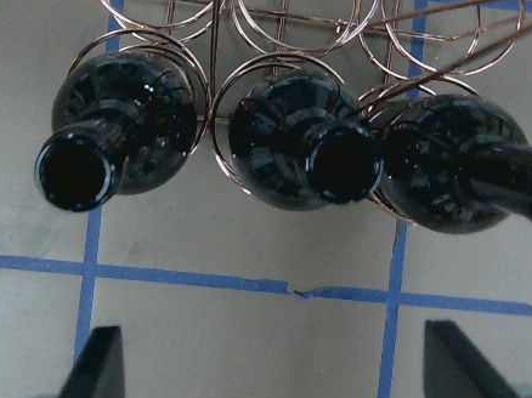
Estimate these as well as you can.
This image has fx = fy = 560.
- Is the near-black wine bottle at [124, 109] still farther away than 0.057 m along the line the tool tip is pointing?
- yes
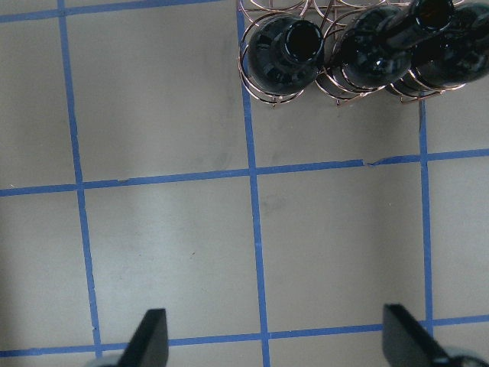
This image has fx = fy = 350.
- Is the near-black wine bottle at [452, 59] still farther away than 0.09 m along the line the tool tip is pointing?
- yes
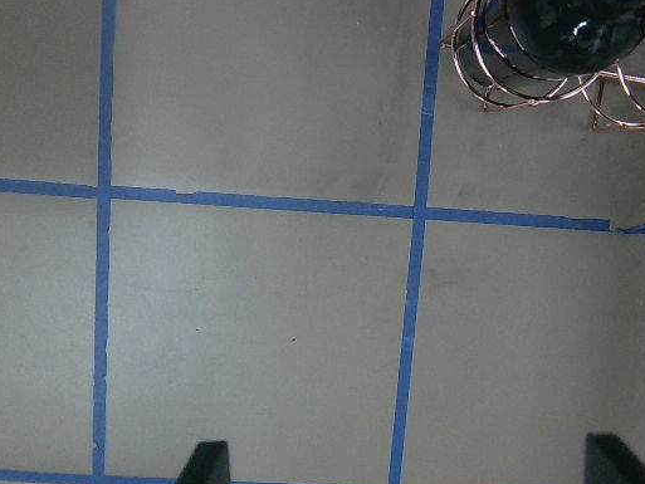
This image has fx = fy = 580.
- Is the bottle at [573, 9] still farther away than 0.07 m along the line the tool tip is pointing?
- yes
